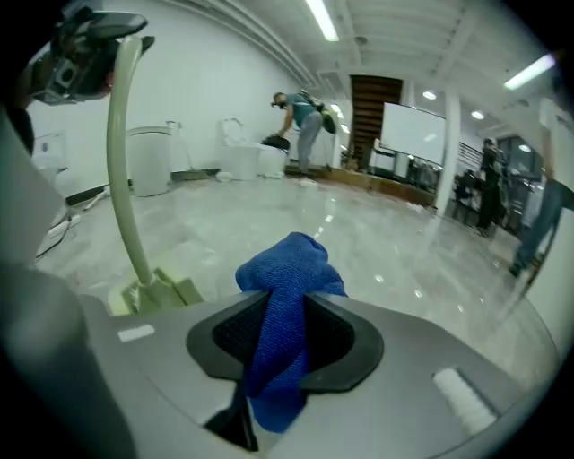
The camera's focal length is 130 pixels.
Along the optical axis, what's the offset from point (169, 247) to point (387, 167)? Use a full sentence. Depth-wise, point (387, 167) exceeds point (169, 247) by 2.46 meters.
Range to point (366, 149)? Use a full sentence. Point (366, 149) sits 3.62 meters from the camera.
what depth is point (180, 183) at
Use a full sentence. Relative to the camera, point (180, 183) sits at a depth of 1.14 meters.
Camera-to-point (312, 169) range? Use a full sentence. From where the picture was taken, point (312, 169) is about 2.79 meters away.
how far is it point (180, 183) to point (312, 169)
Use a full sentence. Point (180, 183) and point (312, 169) sit about 2.44 meters from each other.
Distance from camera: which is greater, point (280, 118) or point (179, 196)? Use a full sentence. For point (280, 118) versus point (179, 196), the deeper object is point (280, 118).
